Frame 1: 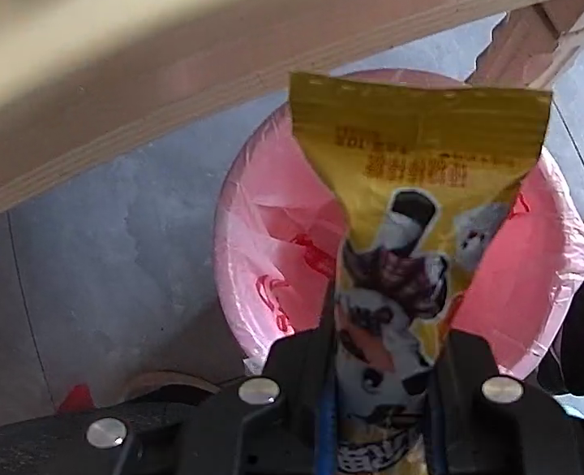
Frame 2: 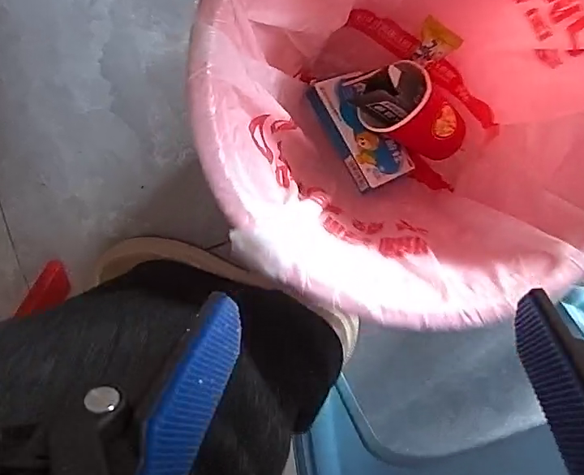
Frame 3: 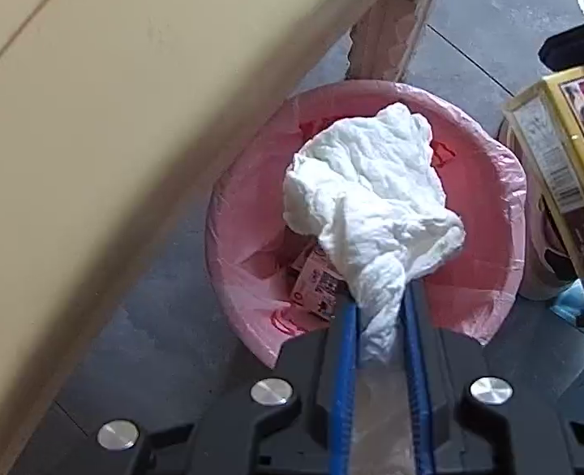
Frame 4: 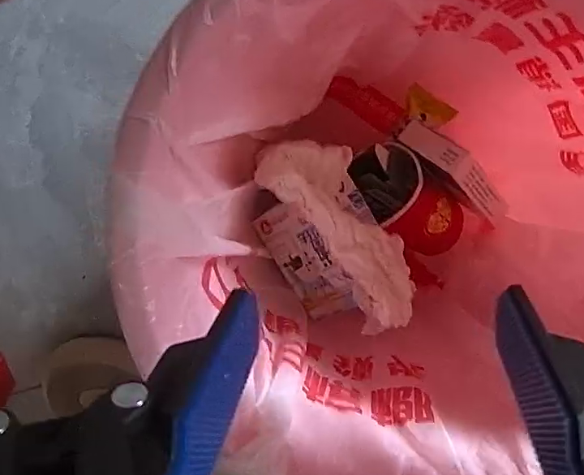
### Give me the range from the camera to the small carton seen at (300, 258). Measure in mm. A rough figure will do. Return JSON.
{"result_mm": 331}

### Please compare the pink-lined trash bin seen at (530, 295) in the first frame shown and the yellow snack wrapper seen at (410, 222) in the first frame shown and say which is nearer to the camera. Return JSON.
{"result": "yellow snack wrapper"}

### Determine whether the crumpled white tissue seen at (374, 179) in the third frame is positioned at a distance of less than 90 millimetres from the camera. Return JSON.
{"result": false}

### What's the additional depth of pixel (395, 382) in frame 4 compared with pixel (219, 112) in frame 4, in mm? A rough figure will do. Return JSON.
{"result_mm": 78}

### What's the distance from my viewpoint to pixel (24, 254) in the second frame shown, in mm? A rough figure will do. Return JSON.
{"result_mm": 548}

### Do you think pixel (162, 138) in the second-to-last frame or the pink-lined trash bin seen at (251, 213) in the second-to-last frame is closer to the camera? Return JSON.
{"result": "pixel (162, 138) in the second-to-last frame"}

